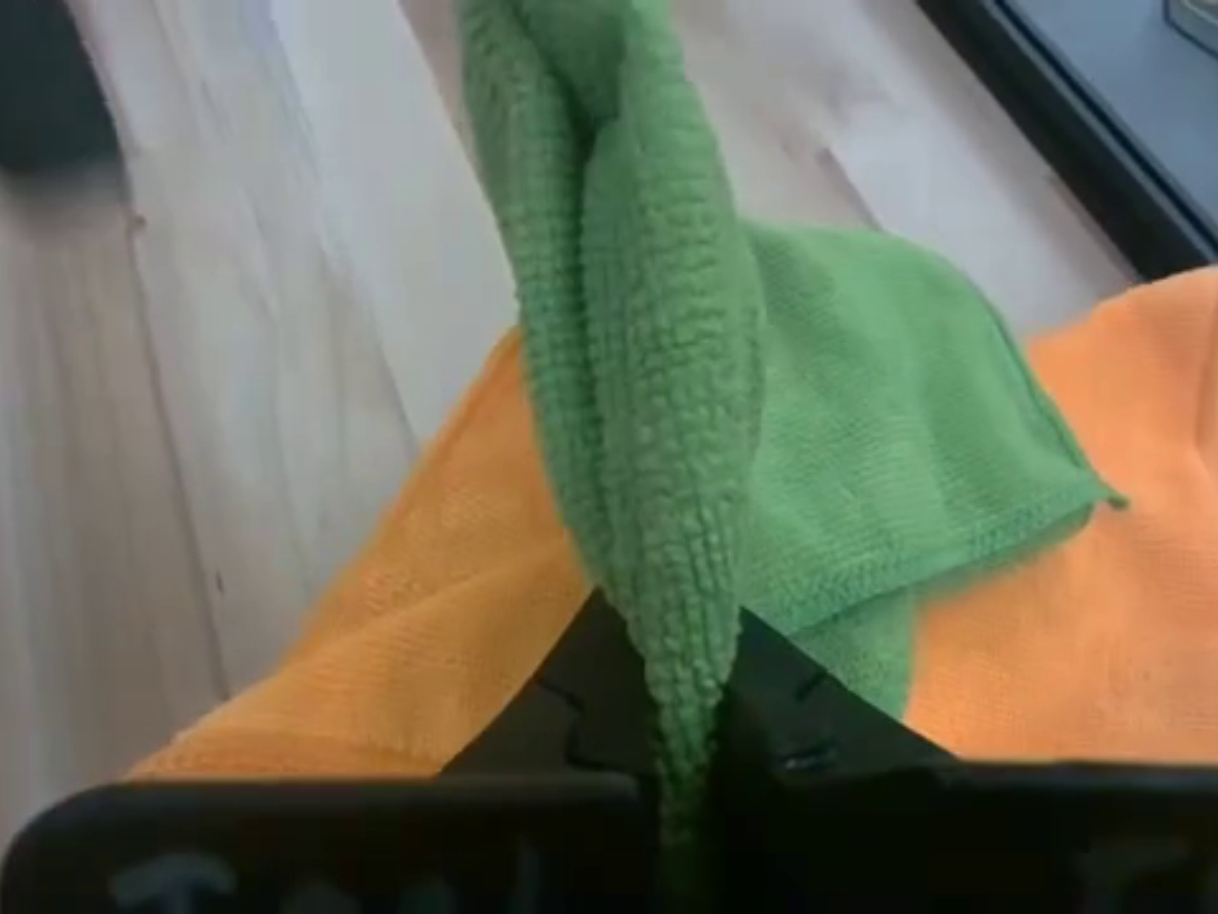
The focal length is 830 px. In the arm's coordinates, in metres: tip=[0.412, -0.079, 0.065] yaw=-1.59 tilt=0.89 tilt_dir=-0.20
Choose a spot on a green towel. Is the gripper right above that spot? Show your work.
Green towel: pixel (640, 356)
Where the gripper would land: (646, 602)
Gap right in the picture: about -0.011 m
Gap up in the picture: about 0.011 m
Picture right, in the arm's axes = (cos(yaw), sin(yaw)) = (cos(-1.59), sin(-1.59)) = (-0.019, -1.000)
Picture up, in the arm's axes = (-sin(yaw), cos(yaw)) = (1.000, -0.019)
Move = gap right * picture right + gap up * picture up = -0.011 * (-0.019, -1.000) + 0.011 * (1.000, -0.019) = (0.011, 0.011) m
Target = tip + move = (0.412, -0.079) + (0.011, 0.011) = (0.423, -0.068) m
Distance to move = sqrt(0.011^2 + 0.011^2) = 0.016 m
Lined up (within 0.02 m)? 0.016 < 0.02, so yes
